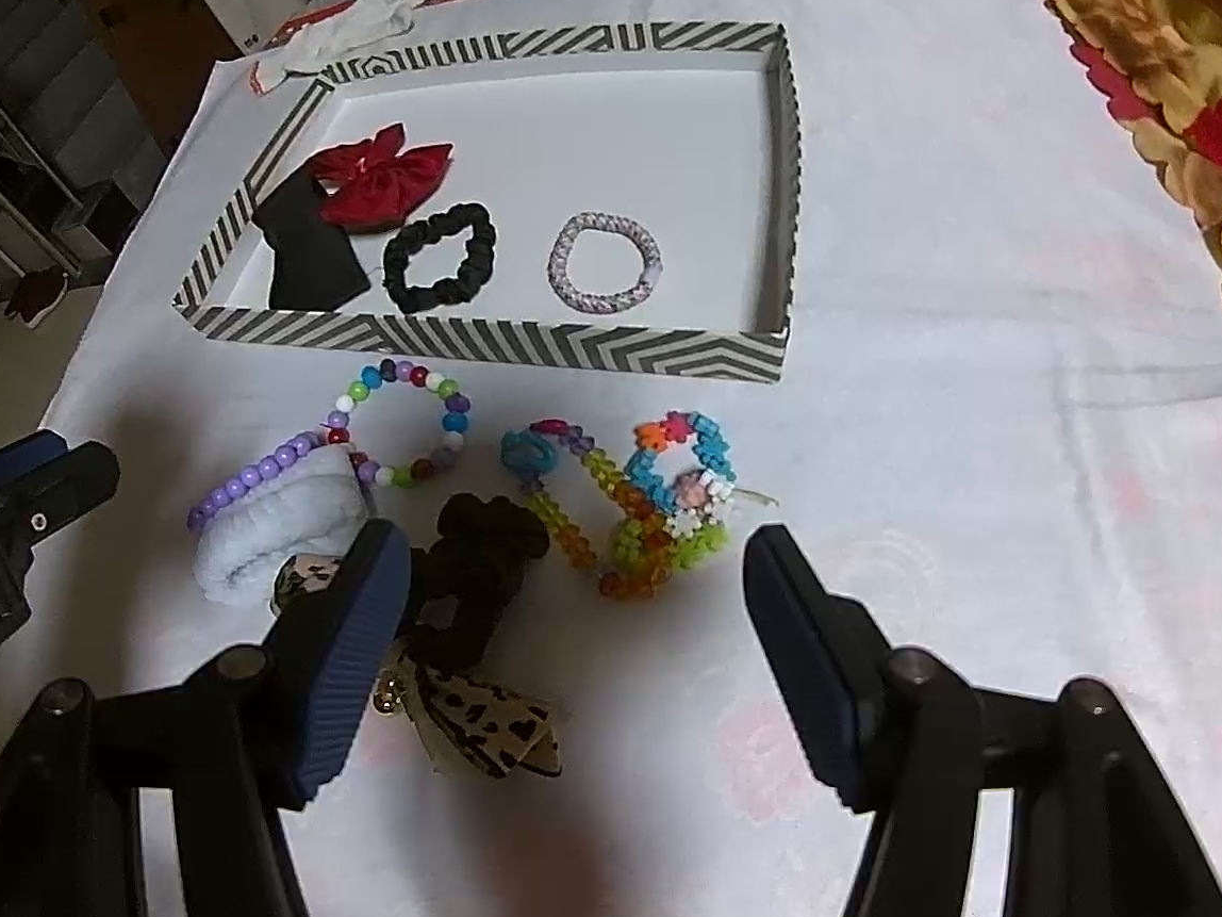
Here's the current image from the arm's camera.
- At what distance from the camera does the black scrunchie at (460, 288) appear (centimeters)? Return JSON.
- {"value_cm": 30.6}
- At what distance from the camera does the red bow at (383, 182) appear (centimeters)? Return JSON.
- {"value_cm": 34.9}
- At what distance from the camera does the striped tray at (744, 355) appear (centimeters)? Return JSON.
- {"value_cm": 24.5}
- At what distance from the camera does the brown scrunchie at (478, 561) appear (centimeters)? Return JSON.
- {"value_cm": 22.6}
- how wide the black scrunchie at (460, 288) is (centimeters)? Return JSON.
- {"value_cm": 6.0}
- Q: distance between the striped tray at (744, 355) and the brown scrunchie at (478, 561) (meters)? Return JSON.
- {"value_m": 0.126}
